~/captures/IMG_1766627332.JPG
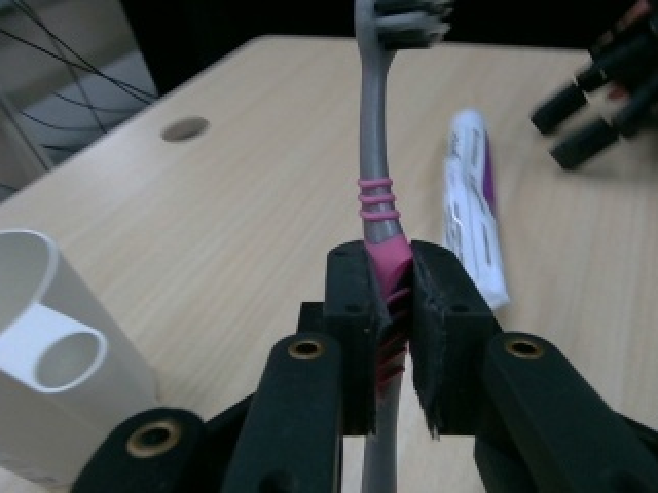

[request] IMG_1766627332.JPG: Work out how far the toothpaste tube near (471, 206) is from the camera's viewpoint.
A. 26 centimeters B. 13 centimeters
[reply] A
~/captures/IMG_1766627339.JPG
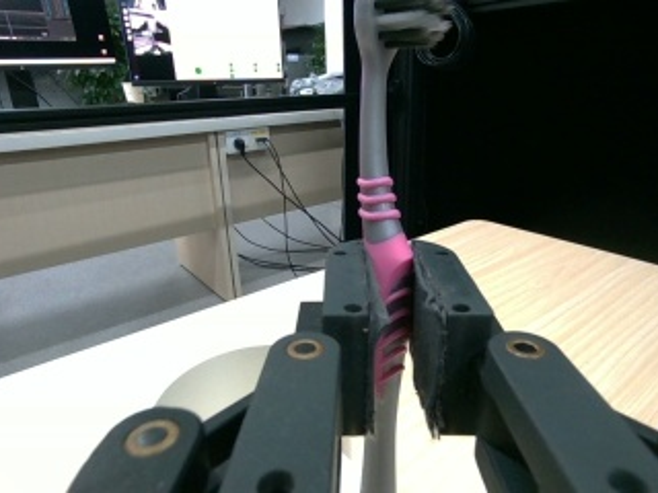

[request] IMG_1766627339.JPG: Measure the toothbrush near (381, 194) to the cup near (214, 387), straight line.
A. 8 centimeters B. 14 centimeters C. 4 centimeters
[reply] B
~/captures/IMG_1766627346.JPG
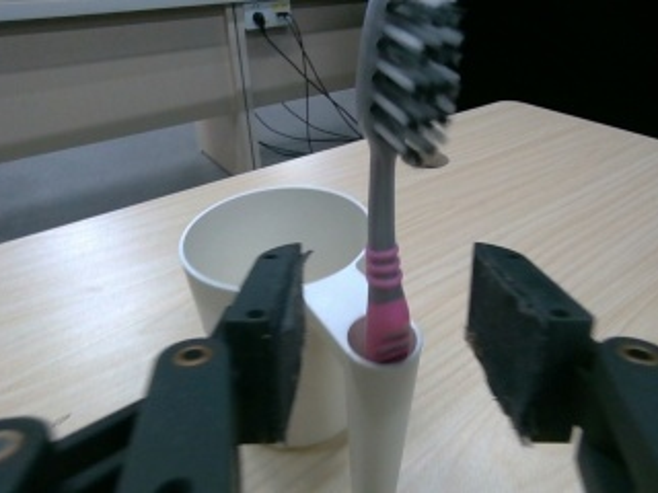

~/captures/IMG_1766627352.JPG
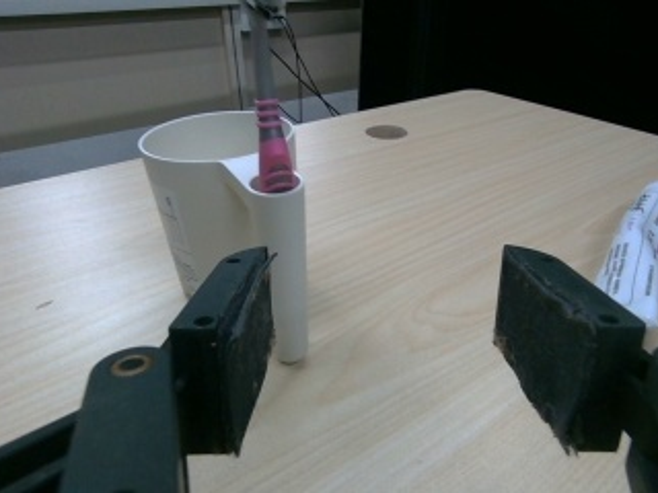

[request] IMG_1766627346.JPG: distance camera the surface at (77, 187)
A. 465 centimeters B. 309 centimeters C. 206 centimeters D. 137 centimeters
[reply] C
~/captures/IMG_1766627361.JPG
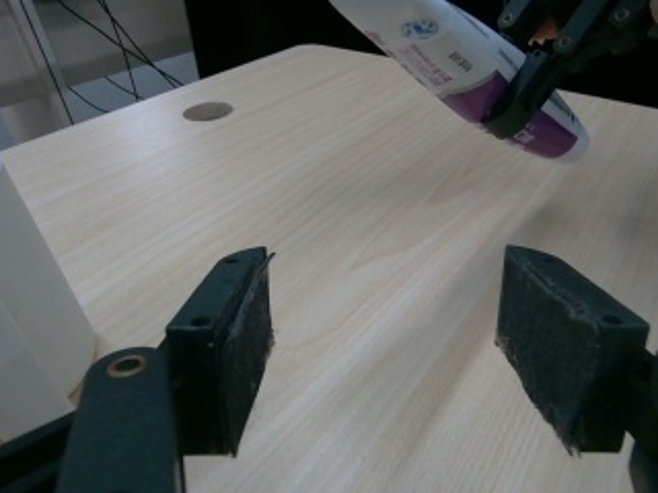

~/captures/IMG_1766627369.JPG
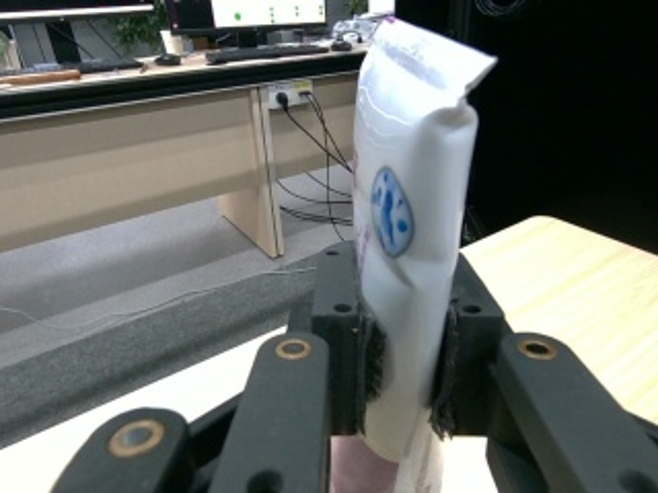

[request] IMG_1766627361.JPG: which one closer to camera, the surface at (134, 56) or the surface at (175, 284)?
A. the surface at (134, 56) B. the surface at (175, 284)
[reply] B
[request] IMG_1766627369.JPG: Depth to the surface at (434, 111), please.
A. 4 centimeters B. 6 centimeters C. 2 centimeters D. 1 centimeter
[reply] B
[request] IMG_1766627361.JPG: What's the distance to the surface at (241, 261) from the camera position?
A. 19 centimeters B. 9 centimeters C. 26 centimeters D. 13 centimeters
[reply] B
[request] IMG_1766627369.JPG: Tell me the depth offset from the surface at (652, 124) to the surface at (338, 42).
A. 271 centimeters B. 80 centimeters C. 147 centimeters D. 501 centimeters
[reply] B
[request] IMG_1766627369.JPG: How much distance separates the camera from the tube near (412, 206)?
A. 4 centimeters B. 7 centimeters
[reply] B
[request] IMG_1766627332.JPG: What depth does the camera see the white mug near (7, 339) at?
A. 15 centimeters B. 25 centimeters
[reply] A
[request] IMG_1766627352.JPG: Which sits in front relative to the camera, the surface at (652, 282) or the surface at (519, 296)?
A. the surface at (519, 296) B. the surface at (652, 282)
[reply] A
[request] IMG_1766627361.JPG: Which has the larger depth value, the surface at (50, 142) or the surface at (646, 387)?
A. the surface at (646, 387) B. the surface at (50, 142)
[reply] B
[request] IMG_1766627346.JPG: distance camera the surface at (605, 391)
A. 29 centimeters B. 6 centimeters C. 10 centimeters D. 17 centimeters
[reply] B
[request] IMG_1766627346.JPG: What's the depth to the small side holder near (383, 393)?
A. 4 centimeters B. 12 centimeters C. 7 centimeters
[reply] B
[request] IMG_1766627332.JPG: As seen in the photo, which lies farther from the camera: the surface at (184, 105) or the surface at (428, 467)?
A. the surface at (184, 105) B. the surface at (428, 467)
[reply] A
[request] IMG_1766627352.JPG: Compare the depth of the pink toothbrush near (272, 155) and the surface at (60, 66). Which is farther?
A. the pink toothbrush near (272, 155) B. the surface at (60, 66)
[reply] B
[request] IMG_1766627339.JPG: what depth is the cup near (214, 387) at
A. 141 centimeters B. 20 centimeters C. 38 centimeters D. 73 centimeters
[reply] B
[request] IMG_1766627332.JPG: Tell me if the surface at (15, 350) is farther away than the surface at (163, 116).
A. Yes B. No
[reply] B
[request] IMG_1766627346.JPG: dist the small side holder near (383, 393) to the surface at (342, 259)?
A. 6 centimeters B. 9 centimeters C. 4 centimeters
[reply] B
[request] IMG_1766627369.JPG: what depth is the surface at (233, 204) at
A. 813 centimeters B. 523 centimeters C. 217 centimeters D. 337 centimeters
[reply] C
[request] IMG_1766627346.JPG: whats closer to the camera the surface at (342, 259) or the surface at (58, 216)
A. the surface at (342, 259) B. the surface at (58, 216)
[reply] A
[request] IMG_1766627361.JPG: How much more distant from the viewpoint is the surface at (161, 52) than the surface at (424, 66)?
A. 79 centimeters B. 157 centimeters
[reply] B
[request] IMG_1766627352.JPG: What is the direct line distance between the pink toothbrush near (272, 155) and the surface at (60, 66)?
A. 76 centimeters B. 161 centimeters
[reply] B
